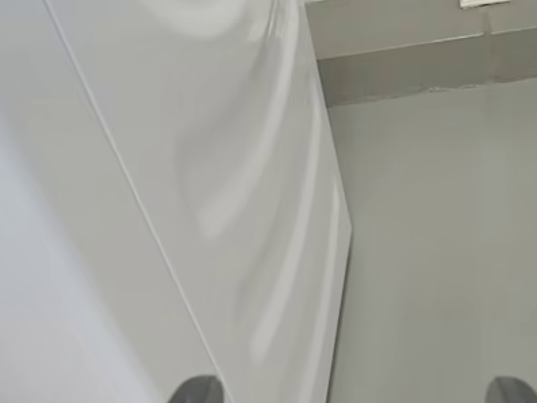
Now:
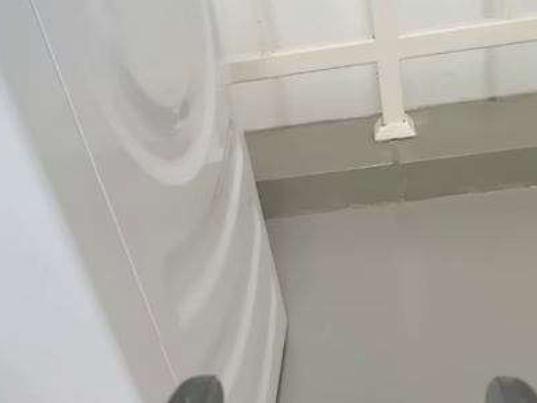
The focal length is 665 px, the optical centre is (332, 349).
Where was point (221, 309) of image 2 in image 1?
[265, 216]
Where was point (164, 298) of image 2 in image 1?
[176, 202]
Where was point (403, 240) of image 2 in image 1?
[491, 130]
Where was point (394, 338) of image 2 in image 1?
[481, 253]
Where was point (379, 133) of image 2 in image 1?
out of view
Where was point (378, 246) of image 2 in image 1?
[459, 139]
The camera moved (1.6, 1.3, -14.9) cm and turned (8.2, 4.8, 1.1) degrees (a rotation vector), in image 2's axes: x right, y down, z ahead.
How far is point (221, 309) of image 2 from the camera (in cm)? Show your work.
Match in image 1: (265, 216)
Lens distortion: small
With the camera's turn undone = (265, 216) rotated by (-8.2, -4.8, -1.1) degrees = (208, 314)
Disparity in x = 208 − 221 = -13 px
Pixels from centre = 208 − 332 = -124 px
Depth = (focal length × move right − pixels from centre × move ahead) / disparity = (665 × 1.6 − (-124) × (-14.9)) / (-13) = (1064 − 1847.6) / (-13) = -783.6 / (-13) = 60.3 cm
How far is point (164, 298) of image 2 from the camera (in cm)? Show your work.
Match in image 1: (176, 202)
Lens distortion: small
With the camera's turn undone = (176, 202) rotated by (-8.2, -4.8, -1.1) degrees = (118, 301)
Disparity in x = 118 − 164 = -46 px
Pixels from centre = 118 − 332 = -214 px
Depth = (focal length × move right − pixels from centre × move ahead) / disparity = (665 × 1.6 − (-214) × (-14.9)) / (-46) = (1064 − 3188.6) / (-46) = -2124.6 / (-46) = 46.2 cm
